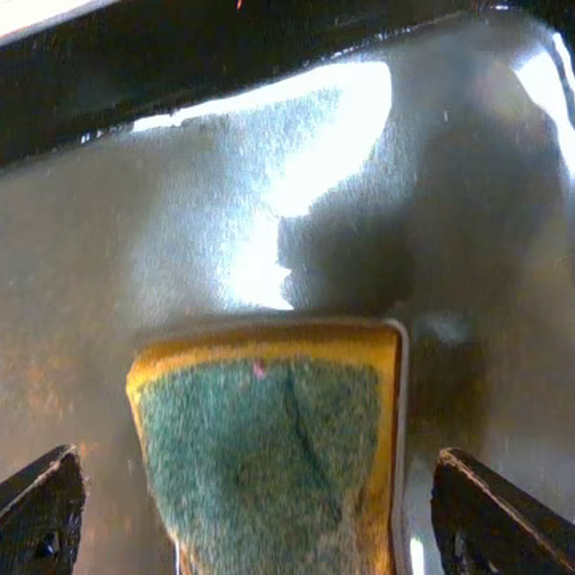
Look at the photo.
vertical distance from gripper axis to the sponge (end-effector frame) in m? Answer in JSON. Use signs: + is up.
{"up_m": 0.013}
